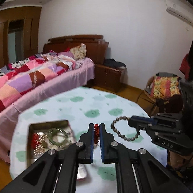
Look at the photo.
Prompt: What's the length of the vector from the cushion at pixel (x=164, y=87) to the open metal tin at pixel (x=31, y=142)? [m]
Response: 1.320 meters

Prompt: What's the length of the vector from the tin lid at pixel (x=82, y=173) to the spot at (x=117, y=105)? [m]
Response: 0.339 meters

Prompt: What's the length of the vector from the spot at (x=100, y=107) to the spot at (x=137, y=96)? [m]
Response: 1.594 meters

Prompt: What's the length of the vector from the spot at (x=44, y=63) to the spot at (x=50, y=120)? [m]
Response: 1.182 meters

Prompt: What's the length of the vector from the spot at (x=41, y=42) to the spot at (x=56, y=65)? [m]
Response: 2.402 meters

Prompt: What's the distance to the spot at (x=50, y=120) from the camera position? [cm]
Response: 32.2 centimeters

